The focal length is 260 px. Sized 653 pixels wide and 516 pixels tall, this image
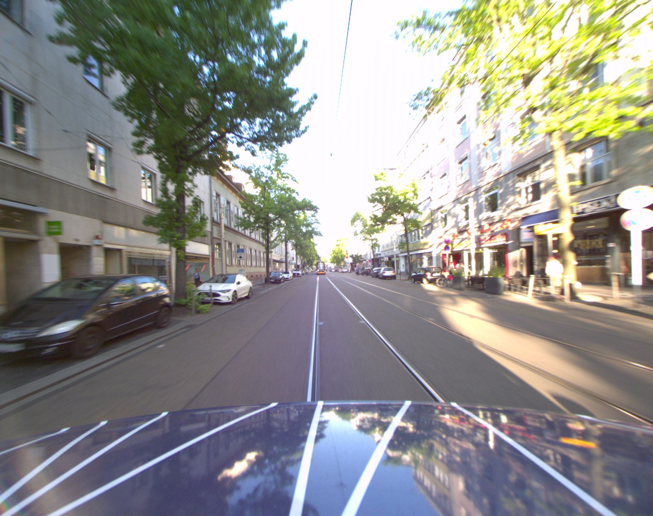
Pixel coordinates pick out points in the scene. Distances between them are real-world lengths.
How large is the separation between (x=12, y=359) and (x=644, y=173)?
20207 mm

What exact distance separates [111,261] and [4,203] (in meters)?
4.93

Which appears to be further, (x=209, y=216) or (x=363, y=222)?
(x=363, y=222)

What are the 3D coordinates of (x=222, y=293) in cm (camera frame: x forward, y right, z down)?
(1166, -478, 166)

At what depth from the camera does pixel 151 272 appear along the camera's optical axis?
653 inches

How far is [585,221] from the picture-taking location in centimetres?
1361

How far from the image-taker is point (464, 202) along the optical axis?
24563 mm

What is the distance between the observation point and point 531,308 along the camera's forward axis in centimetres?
945

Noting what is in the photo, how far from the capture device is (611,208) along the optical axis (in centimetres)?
1136

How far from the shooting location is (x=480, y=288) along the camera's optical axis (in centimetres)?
1651

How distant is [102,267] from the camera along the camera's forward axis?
1102cm

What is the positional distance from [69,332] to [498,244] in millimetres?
23390

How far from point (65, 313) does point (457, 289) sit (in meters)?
17.1

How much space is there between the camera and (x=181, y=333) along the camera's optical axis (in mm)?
7332

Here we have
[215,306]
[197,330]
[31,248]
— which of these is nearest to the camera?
[197,330]

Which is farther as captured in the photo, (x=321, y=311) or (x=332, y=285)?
(x=332, y=285)

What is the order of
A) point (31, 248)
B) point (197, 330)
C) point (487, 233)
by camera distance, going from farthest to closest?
1. point (487, 233)
2. point (31, 248)
3. point (197, 330)

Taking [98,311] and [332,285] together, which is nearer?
[98,311]

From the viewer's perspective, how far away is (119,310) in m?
5.54

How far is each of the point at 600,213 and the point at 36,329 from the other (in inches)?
749

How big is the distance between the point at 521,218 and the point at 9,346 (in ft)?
75.5

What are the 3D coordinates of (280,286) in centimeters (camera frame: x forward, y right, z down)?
(2539, -460, 289)

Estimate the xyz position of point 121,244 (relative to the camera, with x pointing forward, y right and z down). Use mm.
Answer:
(12461, -10014, -636)
